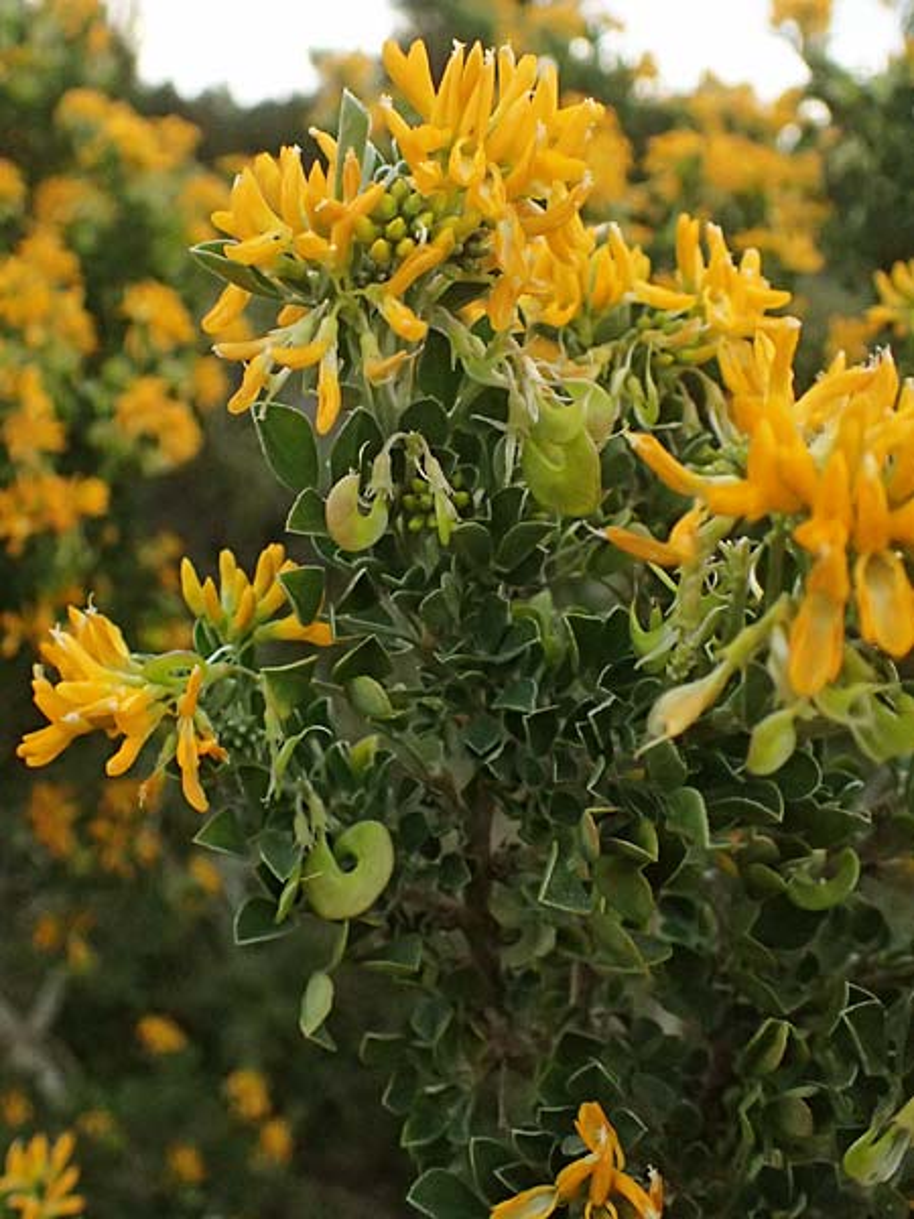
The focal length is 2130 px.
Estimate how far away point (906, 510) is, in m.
0.24
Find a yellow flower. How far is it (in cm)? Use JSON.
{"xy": [118, 699], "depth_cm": 28.3}
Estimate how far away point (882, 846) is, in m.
0.34
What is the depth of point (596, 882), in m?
0.29
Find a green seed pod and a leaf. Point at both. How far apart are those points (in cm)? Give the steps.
Green seed pod: pixel (352, 880), depth ≈ 29.0 cm
Leaf: pixel (232, 269), depth ≈ 28.2 cm
Offset in the image plane ≈ 8.3 cm
Depth offset = 29.0 - 28.2 = 0.8 cm
Straight-line distance = √(offset in the image plane² + depth offset²) = √(8.3² + 0.8²) = 8.3 cm
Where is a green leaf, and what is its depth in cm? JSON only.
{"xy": [350, 137], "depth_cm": 28.1}
